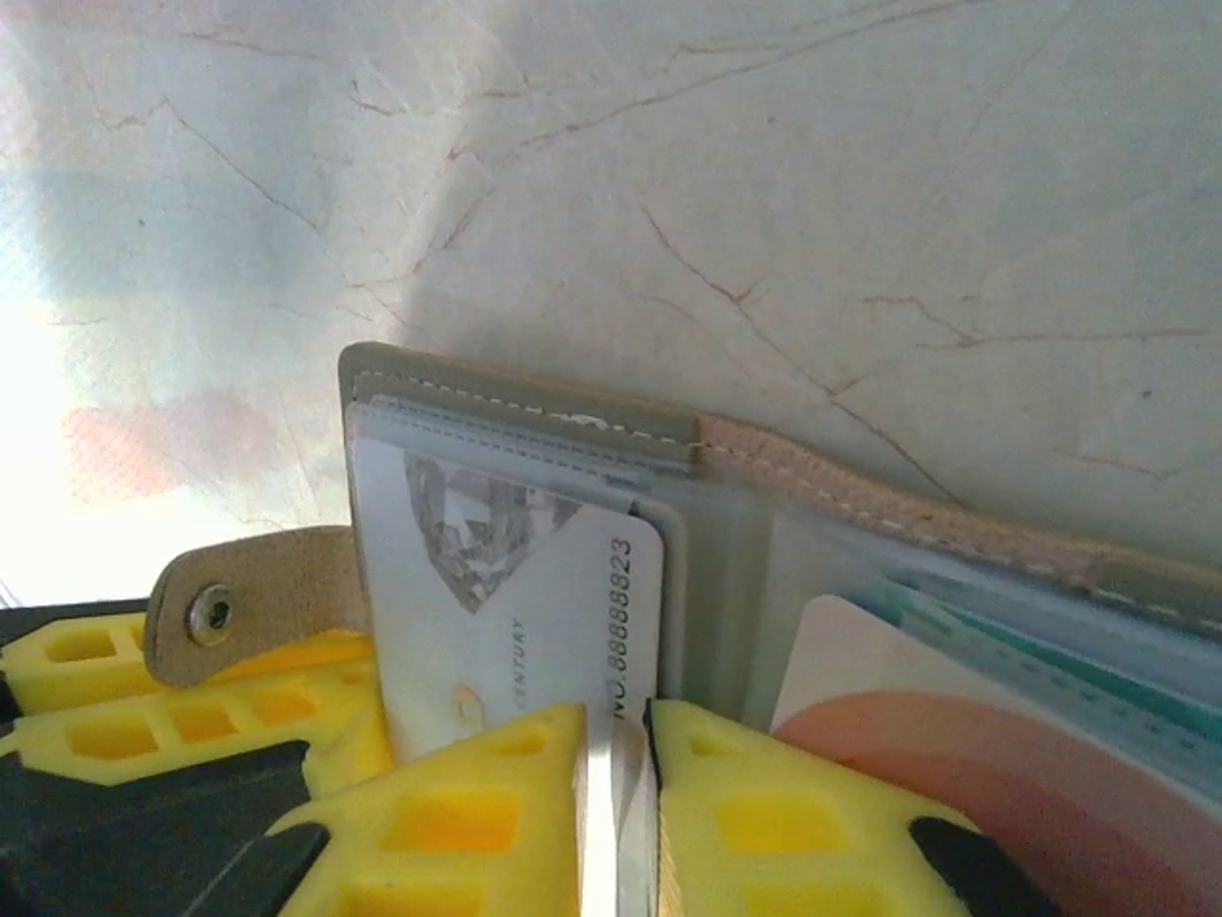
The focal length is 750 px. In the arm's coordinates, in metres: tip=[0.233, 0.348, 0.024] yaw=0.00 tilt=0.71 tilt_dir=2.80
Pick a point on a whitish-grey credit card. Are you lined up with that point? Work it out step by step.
Whitish-grey credit card: at (497, 593)
Where the gripper would land if lowered vertically: (638, 725)
Error right in the image ≈ -0.022 m
Error up in the image ≈ 0.013 m
Image right, in the arm's axes = (cos(yaw), sin(yaw)) = (cos(0.00), sin(0.00)) = (1.000, 0.000)
Image up, in the arm's axes = (-sin(yaw), cos(yaw)) = (0.000, 1.000)
Move = error right * image right + error up * image up = -0.022 * (1.000, 0.000) + 0.013 * (0.000, 1.000) = (-0.022, 0.013) m
Goal = tip + move = (0.233, 0.348) + (-0.022, 0.013) = (0.211, 0.361) m
Length of the move = sqrt((-0.022)^2 + 0.013^2) = 0.026 m
Lined up (within 0.02 m)? 0.026 >= 0.02, so no
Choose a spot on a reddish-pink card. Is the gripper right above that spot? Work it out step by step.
Reddish-pink card: at (936, 746)
Where the gripper would land if lowered vertically: (638, 725)
Error right in the image ≈ 0.036 m
Error up in the image ≈ 0.012 m, ignoring height (the point only appears below the landing spot because of the viewpoint)
Image right, in the arm's axes = (cos(yaw), sin(yaw)) = (cos(0.00), sin(0.00)) = (1.000, 0.000)
Image up, in the arm's axes = (-sin(yaw), cos(yaw)) = (0.000, 1.000)
Move = error right * image right + error up * image up = 0.036 * (1.000, 0.000) + 0.012 * (0.000, 1.000) = (0.036, 0.012) m
Goal = tip + move = (0.233, 0.348) + (0.036, 0.012) = (0.269, 0.360) m
Length of the move = sqrt(0.036^2 + 0.012^2) = 0.038 m
Lined up (within 0.02 m)? 0.038 >= 0.02, so no
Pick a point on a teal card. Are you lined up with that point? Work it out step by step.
Teal card: at (1096, 673)
Where the gripper would land if lowered vertically: (638, 725)
Error right in the image ≈ 0.048 m
Error up in the image ≈ 0.023 m
Image right, in the arm's axes = (cos(yaw), sin(yaw)) = (cos(0.00), sin(0.00)) = (1.000, 0.000)
Image up, in the arm's axes = (-sin(yaw), cos(yaw)) = (0.000, 1.000)
Move = error right * image right + error up * image up = 0.048 * (1.000, 0.000) + 0.023 * (0.000, 1.000) = (0.048, 0.023) m
Goal = tip + move = (0.233, 0.348) + (0.048, 0.023) = (0.281, 0.371) m
Length of the move = sqrt(0.048^2 + 0.023^2) = 0.053 m
Lined up (within 0.02 m)? 0.053 >= 0.02, so no
